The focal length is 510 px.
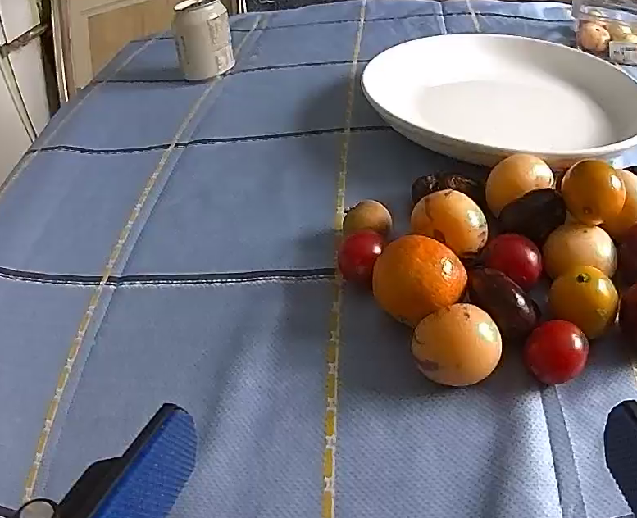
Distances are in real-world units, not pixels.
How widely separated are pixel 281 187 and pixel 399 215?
0.093m

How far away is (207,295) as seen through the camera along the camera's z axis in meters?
0.298

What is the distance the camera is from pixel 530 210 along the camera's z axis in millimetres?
268

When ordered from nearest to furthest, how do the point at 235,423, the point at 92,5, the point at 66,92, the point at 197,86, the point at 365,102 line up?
the point at 235,423
the point at 365,102
the point at 197,86
the point at 92,5
the point at 66,92

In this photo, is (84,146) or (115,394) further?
(84,146)

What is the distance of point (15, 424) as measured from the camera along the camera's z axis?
242 millimetres

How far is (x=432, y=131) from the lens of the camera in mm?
328

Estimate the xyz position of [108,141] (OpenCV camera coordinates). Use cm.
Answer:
(-21.0, -11.4, 45.9)

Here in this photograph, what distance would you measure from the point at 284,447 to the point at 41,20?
1.709 meters

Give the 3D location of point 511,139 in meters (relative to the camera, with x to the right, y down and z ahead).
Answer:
(0.151, -0.096, 0.372)

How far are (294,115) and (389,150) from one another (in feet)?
0.363

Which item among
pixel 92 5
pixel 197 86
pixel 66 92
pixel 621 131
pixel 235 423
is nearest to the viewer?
pixel 235 423

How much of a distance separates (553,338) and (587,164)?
0.353ft

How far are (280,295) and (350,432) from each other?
97 mm

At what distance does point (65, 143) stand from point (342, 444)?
0.417 meters

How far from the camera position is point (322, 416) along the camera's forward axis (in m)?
0.230

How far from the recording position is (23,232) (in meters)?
0.360

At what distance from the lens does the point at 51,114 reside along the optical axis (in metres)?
1.519

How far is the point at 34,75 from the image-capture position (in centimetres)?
140.4

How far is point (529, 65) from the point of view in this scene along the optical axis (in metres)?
0.465

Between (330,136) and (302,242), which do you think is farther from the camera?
(330,136)

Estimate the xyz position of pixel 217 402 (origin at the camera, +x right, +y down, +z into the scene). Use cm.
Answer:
(-5.2, 7.1, 24.3)

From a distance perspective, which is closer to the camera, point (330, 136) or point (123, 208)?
point (123, 208)
